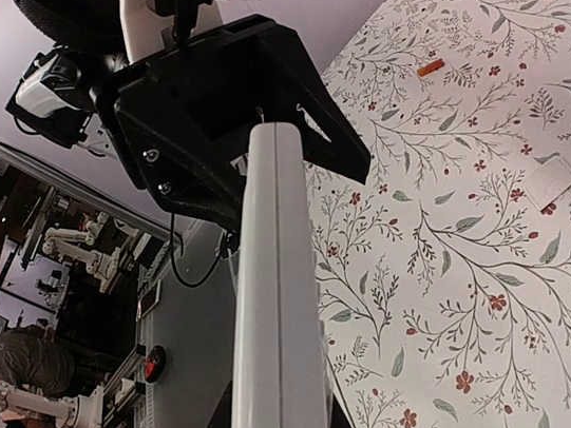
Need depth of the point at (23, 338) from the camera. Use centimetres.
213.2 centimetres.
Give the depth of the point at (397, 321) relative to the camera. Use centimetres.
34.3 centimetres.
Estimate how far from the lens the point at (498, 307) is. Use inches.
10.5 inches.
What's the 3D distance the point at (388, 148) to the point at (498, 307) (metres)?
0.266 metres.
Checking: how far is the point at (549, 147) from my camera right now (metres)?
0.279 metres.
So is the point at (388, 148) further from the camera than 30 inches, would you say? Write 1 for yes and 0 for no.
0
